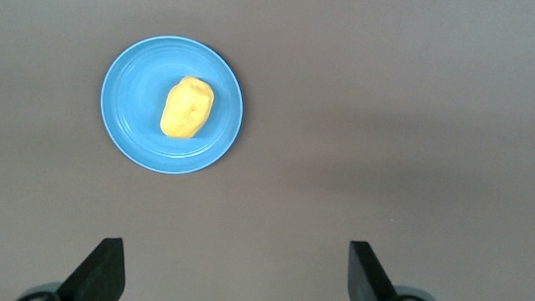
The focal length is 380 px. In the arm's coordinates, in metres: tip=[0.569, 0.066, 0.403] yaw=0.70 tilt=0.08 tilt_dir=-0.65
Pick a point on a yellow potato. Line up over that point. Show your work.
Yellow potato: pixel (191, 98)
Spot straight below the gripper: (249, 96)
Gap right in the image ≈ -0.077 m
Gap up in the image ≈ 0.006 m
Image right, in the arm's axes = (cos(yaw), sin(yaw)) = (cos(0.70), sin(0.70)) = (0.765, 0.644)
Image up, in the arm's axes = (-sin(yaw), cos(yaw)) = (-0.644, 0.765)
Move = gap right * image right + gap up * image up = -0.077 * (0.765, 0.644) + 0.006 * (-0.644, 0.765) = (-0.063, -0.045) m
Target = tip + move = (0.569, 0.066) + (-0.063, -0.045) = (0.506, 0.021) m
Distance to move = sqrt((-0.063)^2 + (-0.045)^2) = 0.077 m
Lined up already (within 0.02 m)? 0.077 >= 0.02, so no
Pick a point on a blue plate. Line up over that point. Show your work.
Blue plate: pixel (140, 78)
Spot straight below the gripper: (249, 96)
Gap right in the image ≈ -0.155 m
Gap up in the image ≈ 0.029 m
Image right, in the arm's axes = (cos(yaw), sin(yaw)) = (cos(0.70), sin(0.70)) = (0.765, 0.644)
Image up, in the arm's axes = (-sin(yaw), cos(yaw)) = (-0.644, 0.765)
Move = gap right * image right + gap up * image up = -0.155 * (0.765, 0.644) + 0.029 * (-0.644, 0.765) = (-0.137, -0.078) m
Target = tip + move = (0.569, 0.066) + (-0.137, -0.078) = (0.432, -0.012) m
Distance to move = sqrt((-0.137)^2 + (-0.078)^2) = 0.158 m
Lined up already (within 0.02 m)? 0.158 >= 0.02, so no
